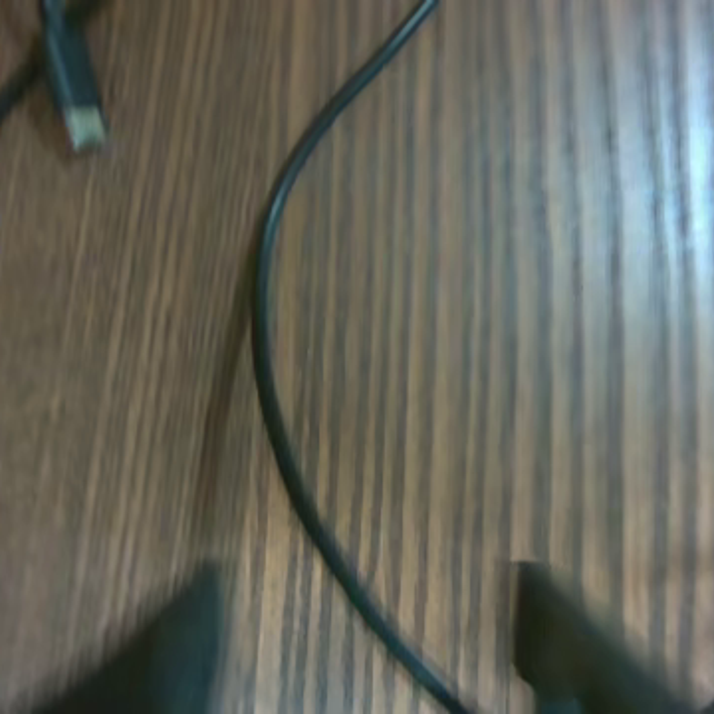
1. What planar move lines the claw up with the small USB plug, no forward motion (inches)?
Left by 2.6 inches and up by 2.7 inches
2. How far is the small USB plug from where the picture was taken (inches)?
5.4 inches
